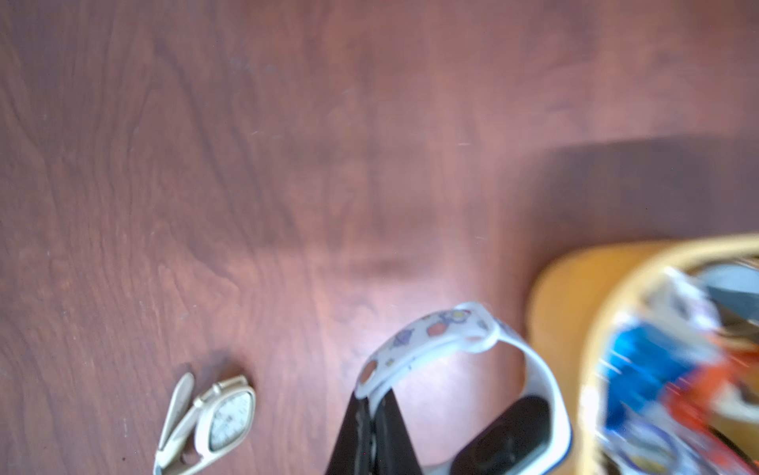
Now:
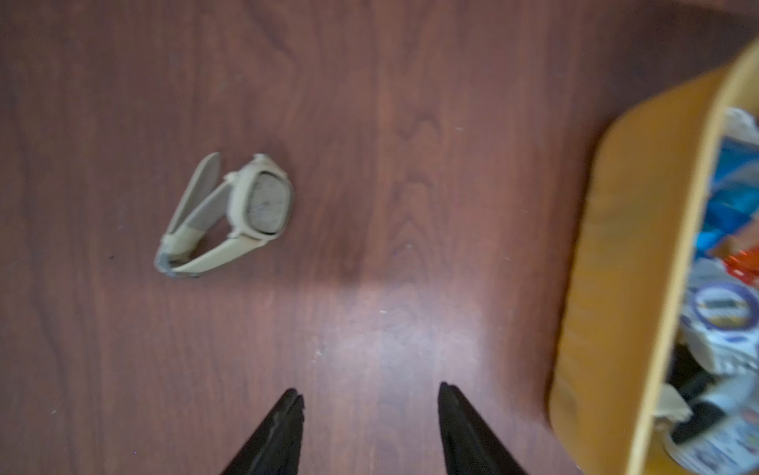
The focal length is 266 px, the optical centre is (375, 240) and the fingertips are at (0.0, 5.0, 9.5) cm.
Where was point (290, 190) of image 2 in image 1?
[250, 393]
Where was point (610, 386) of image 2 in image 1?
out of view
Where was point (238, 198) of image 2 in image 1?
[203, 430]
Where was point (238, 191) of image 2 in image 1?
[202, 424]
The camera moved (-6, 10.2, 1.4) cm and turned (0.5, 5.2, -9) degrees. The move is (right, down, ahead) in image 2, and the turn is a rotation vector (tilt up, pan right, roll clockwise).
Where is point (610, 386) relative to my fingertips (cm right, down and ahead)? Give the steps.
Same point in image 1: out of view, so can't triangulate
Depth by eye ≈ 13.2 cm
Right of the camera ≈ 11.8 cm
Down from the camera ≈ 6.8 cm
From the fingertips = (right, down, depth) − fingertips = (11.8, 6.8, 13.2) − (0.0, 5.0, 9.5) = (11.8, 1.8, 3.7) cm
Would closing now pinch that exact spot? no
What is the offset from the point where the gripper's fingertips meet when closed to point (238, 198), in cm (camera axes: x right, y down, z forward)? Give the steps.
Same point in image 1: (203, 430)
Lens distortion: small
Corrected for the turn = (203, 430) rotated by (-0.5, -5.2, 9) degrees = (134, 414)
Parallax in y = 414 − 198 = 216 px
Pixels from centre = 414 − 240 = 174 px
Depth = (focal length × move down − pixels from centre × move ahead) ÷ parallax = (266 × 10.2 − 174 × 1.4) ÷ 216 = (2713.2 − 243.6) ÷ 216 = 2469.6 ÷ 216 = 11.4 cm
Right of the camera = (x − centre x) × depth ÷ focal length = (238 − 375) × 11.4 ÷ 266 = -5.9 cm
Down from the camera = (y − centre y) × depth ÷ focal length = (198 − 240) × 11.4 ÷ 266 = -1.8 cm
From the fingertips = (right, down, depth) − fingertips = (-5.9, -1.8, 11.4) − (0.0, 5.0, 9.5) = (-5.9, -6.8, 1.9) cm
Would closing now pinch that exact spot? no
